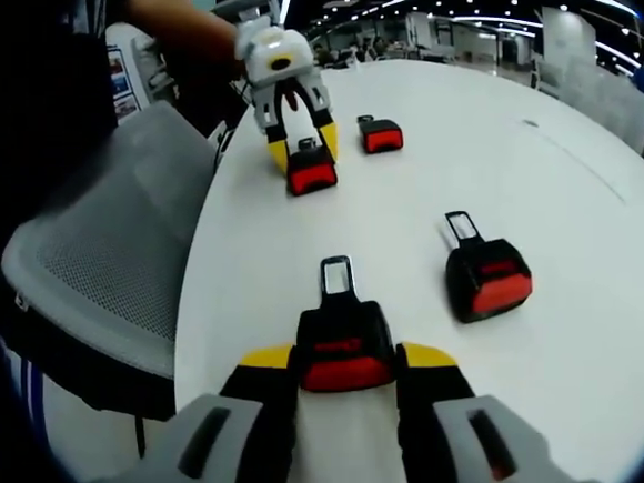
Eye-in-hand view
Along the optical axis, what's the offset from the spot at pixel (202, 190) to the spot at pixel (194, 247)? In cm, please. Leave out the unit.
-11.9
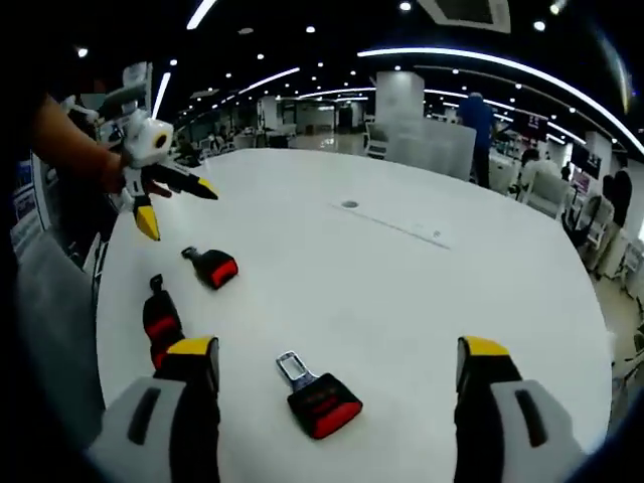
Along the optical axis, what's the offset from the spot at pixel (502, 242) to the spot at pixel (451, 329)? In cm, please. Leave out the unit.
-15.8
